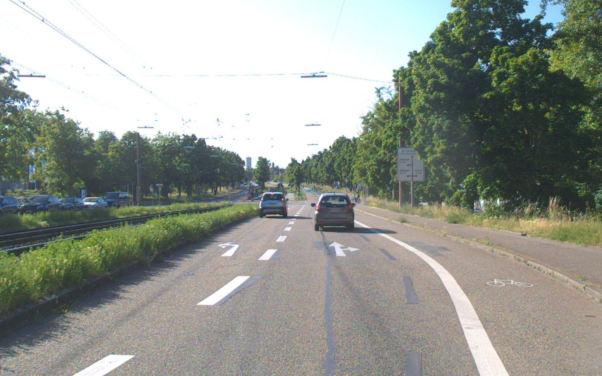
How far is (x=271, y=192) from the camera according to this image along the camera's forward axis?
41.1 meters

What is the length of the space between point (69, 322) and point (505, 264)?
9180 mm

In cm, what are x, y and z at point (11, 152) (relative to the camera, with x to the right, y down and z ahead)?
(-2692, -316, 6187)

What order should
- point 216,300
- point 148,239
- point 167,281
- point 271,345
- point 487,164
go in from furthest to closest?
point 487,164 → point 148,239 → point 167,281 → point 216,300 → point 271,345

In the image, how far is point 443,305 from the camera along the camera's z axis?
8.96 metres

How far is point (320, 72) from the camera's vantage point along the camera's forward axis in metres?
39.2

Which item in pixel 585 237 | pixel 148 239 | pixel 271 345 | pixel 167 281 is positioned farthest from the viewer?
pixel 585 237

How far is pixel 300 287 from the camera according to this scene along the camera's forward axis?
10.6 meters

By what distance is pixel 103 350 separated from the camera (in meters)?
6.62

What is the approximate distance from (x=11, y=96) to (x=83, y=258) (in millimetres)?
42299

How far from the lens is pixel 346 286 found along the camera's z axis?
1069 centimetres

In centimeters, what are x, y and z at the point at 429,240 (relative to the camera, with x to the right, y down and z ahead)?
(409, 159, 2032)

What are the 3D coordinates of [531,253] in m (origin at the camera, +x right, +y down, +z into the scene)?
(5.45, 1.48, 14.96)

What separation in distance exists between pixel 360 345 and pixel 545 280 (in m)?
6.14

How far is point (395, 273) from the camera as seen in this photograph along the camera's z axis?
1224 cm

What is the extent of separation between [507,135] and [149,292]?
2506cm

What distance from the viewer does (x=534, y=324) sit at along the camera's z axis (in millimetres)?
7619

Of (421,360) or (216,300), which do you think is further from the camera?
(216,300)

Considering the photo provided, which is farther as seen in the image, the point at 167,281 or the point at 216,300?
the point at 167,281

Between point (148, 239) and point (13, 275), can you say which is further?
point (148, 239)

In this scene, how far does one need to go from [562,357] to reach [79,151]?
2779 inches

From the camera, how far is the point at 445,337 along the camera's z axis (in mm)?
6975

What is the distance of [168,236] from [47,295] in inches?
318
